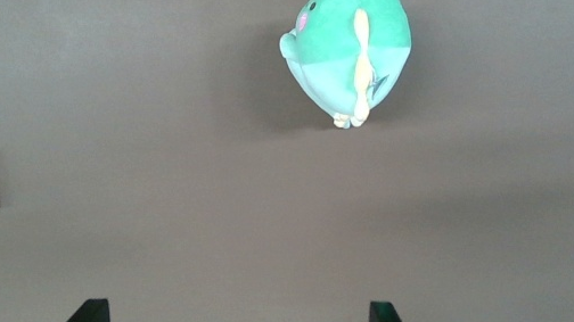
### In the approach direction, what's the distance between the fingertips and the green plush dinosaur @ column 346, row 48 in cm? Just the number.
21.9

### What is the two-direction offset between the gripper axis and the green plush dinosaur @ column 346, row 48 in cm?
7.5 to the right, 12.2 up

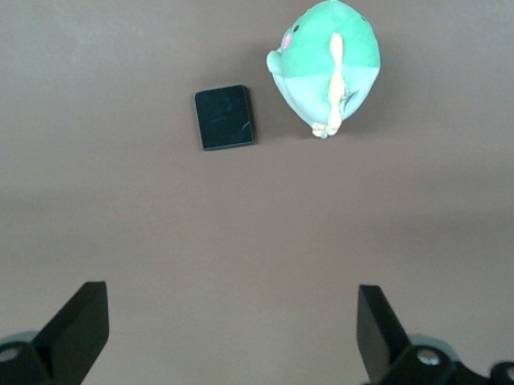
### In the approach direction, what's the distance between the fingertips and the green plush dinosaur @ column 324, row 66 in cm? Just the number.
26.1

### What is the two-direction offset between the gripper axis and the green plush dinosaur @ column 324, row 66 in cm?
7.1 to the right, 10.1 up

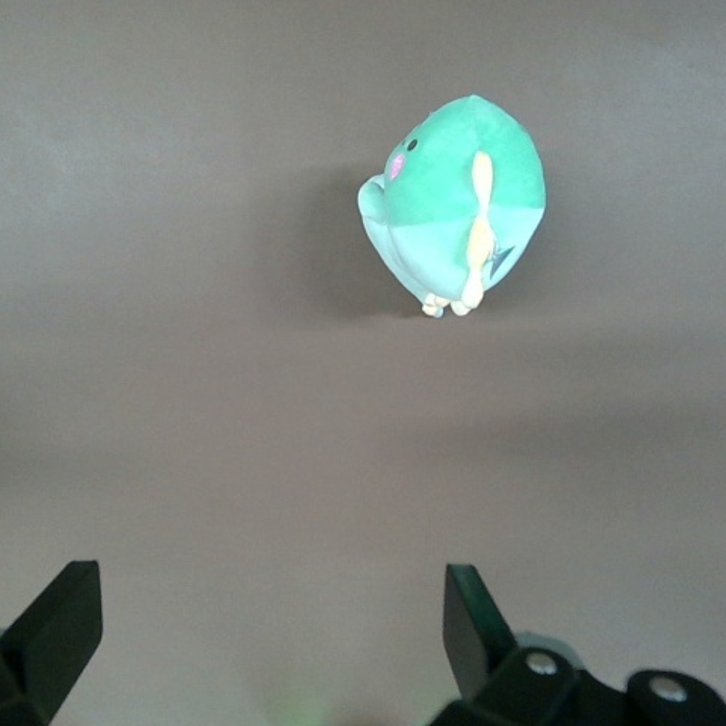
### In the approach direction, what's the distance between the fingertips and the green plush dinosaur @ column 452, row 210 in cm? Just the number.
20.5

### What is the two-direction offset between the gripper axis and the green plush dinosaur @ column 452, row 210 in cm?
9.5 to the right, 13.0 up

